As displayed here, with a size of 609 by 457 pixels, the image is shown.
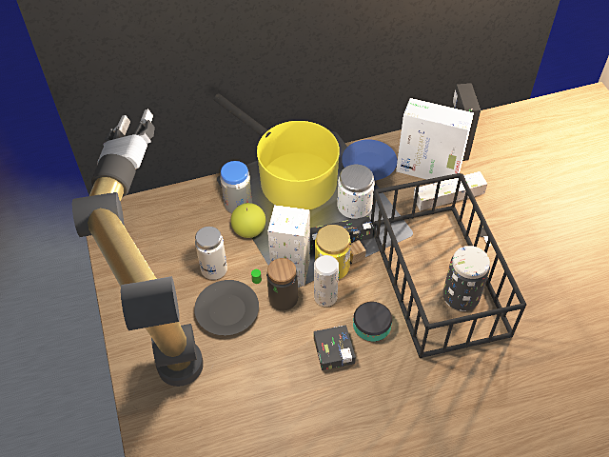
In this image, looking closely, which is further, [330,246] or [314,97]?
[314,97]

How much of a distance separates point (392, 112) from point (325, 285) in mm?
973

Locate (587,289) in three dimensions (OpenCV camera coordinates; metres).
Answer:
(0.645, 0.140, 1.730)

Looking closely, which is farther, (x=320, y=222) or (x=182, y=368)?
(x=320, y=222)

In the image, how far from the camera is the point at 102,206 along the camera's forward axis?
140.2cm

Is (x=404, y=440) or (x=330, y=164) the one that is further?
(x=330, y=164)

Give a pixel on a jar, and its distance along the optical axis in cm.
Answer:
(355, 191), 177.4 cm

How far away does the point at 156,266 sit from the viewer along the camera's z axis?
70.09 inches

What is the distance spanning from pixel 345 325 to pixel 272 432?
10.97 inches

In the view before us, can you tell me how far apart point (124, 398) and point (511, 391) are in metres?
0.807

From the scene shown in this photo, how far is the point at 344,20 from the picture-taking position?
2.085 metres

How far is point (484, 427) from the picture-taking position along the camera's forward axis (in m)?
1.536

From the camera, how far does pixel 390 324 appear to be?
1.644 m

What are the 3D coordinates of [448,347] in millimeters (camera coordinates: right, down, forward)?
(310, 254, 1631)

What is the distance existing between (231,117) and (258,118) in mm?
85

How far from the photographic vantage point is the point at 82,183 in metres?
3.039

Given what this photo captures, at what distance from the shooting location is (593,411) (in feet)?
5.100

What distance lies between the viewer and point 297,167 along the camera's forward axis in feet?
6.413
